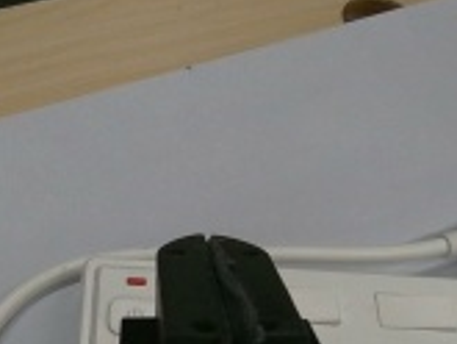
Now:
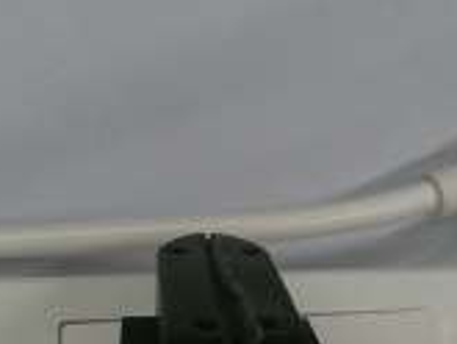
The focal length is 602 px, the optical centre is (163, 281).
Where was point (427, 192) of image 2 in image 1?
[441, 243]
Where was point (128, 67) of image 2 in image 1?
[265, 170]
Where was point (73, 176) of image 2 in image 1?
[237, 225]
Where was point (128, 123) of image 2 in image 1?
[267, 199]
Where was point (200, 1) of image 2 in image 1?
[305, 137]
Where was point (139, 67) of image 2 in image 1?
[272, 170]
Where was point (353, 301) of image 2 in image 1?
[407, 288]
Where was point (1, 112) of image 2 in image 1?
[194, 187]
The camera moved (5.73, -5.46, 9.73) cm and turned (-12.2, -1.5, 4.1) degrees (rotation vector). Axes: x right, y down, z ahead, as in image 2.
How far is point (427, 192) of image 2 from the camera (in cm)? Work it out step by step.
Match in image 1: (441, 243)
Lens distortion: small
With the camera's turn undone = (441, 243) rotated by (12.2, 1.5, -4.1) degrees = (464, 87)
Shift in y = 87 − 192 = -105 px
Pixels from centre = 87 − 281 = -194 px
Depth = (focal length × move down − pixels from centre × move ahead) / shift = (602 × (-5.46) − (-194) × 9.73) / (-105) = (-3286.92 − (-1887.62)) / (-105) = -1399.3 / (-105) = 13.3 cm
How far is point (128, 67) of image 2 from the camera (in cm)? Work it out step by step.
Match in image 1: (265, 170)
Lens distortion: small
With the camera's turn undone = (265, 170) rotated by (12.2, 1.5, -4.1) degrees = (275, 21)
Shift in x = 275 − 128 = 147 px
Pixels from centre = 275 − 163 = 112 px
Depth = (focal length × move right − pixels from centre × move ahead) / shift = (602 × 5.73 − 112 × 9.73) / 147 = (3449.46 − 1089.76) / 147 = 2359.7 / 147 = 16.1 cm
